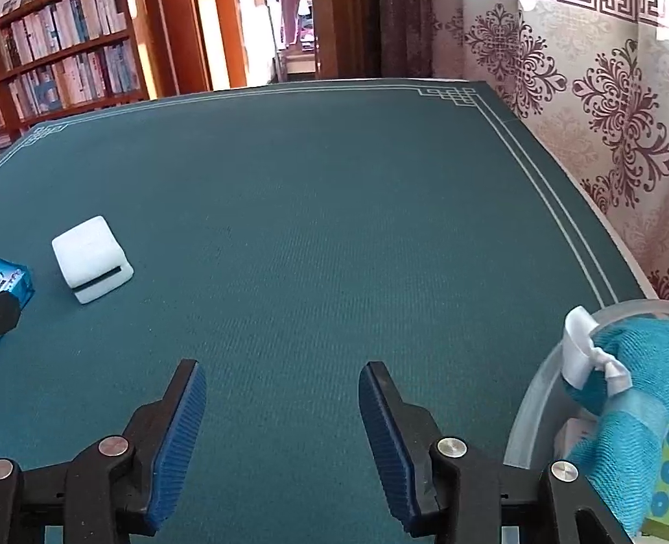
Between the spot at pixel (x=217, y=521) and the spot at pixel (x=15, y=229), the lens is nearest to the spot at pixel (x=217, y=521).
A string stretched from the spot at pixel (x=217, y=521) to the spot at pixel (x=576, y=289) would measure 0.243 m.
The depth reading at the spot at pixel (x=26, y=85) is 1.216 m.
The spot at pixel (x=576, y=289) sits 0.228 m from the camera.
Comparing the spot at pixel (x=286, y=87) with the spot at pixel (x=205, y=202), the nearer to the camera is the spot at pixel (x=205, y=202).
